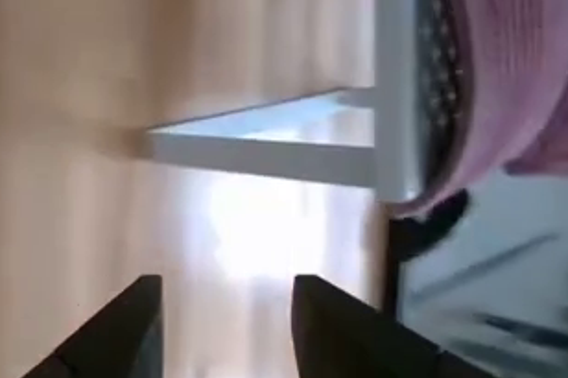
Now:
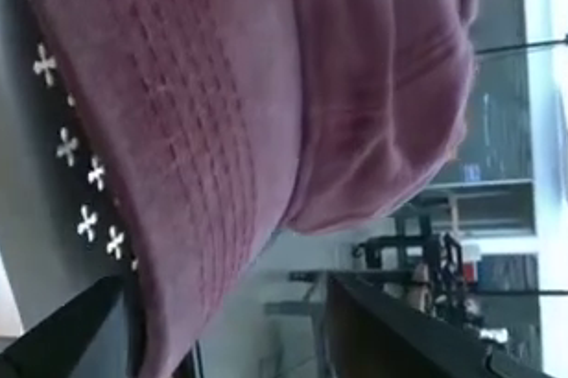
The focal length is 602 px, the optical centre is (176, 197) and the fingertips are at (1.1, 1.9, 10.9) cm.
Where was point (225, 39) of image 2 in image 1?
out of view
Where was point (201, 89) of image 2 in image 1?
[522, 7]
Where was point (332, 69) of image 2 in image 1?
out of view
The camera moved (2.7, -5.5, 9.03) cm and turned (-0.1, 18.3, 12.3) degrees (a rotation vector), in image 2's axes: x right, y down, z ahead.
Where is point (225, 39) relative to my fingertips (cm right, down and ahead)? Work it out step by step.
In image 1: out of view, so can't triangulate
Depth by eye ~ 13.1 cm
Right of the camera = (x - centre x) * depth / focal length = (225 - 176) * 13.1 / 602 = 1.1 cm
Down from the camera = (y - centre y) * depth / focal length = (39 - 197) * 13.1 / 602 = -3.4 cm
Offset = (right, down, depth) - fingertips = (1.1, -3.4, 13.1) - (1.1, 1.9, 10.9) = (0.0, -5.3, 2.2) cm
Between the fingers? no
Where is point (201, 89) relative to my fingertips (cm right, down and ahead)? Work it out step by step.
In image 1: (522, 7)
Lens distortion: small
With the camera's turn undone = (522, 7) rotated by (0.1, -18.3, -12.3) degrees = (259, -17)
Shift in y = -17 - 89 = -106 px
Pixels from centre = -17 - 197 = -214 px
Depth = (focal length * move down - pixels from centre * move ahead) / shift = (602 * (-5.5) - (-214) * 9.03) / (-106) = (-3311 - (-1932.42)) / (-106) = -1378.58 / (-106) = 13.0 cm
Right of the camera = (x - centre x) * depth / focal length = (201 - 176) * 13.0 / 602 = 0.5 cm
Down from the camera = (y - centre y) * depth / focal length = (89 - 197) * 13.0 / 602 = -2.3 cm
Offset = (right, down, depth) - fingertips = (0.5, -2.3, 13.0) - (1.1, 1.9, 10.9) = (-0.6, -4.2, 2.1) cm
Between the fingers? no
